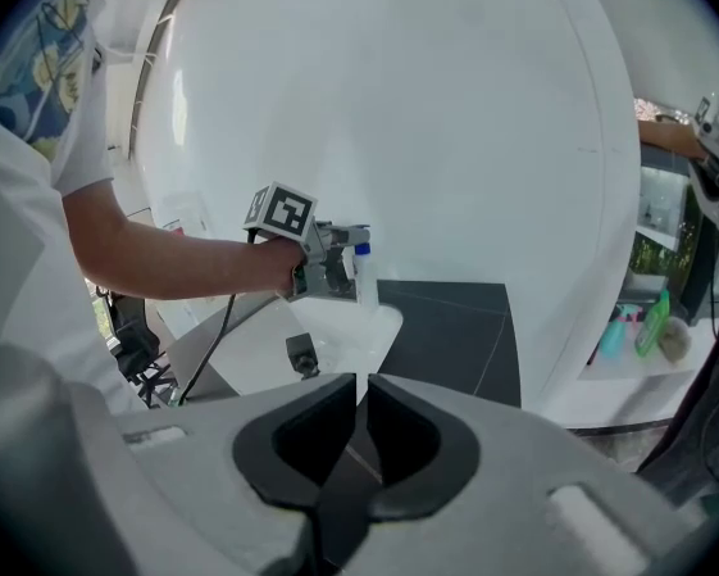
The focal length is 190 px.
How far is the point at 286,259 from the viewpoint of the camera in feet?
0.822

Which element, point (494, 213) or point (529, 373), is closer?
point (494, 213)

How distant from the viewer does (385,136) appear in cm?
33.5

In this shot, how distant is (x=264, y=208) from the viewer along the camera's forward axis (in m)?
0.208

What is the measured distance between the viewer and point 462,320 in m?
0.306

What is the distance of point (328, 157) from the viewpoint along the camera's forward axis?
0.413m

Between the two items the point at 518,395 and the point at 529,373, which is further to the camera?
the point at 529,373

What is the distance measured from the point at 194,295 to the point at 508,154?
525 millimetres

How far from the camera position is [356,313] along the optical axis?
1.495 feet

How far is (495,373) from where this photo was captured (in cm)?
20.3

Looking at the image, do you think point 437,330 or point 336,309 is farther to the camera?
point 336,309

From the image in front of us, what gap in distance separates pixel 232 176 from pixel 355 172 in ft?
1.811

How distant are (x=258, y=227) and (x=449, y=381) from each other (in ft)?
0.984

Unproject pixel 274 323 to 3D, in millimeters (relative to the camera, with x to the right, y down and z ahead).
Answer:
(-247, 106, 539)

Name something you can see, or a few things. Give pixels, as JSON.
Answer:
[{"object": "bottle", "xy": [359, 270]}]

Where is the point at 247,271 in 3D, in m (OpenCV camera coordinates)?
(-0.138, -0.019, 0.221)

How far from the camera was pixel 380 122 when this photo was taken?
323mm

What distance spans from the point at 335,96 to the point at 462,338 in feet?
1.825
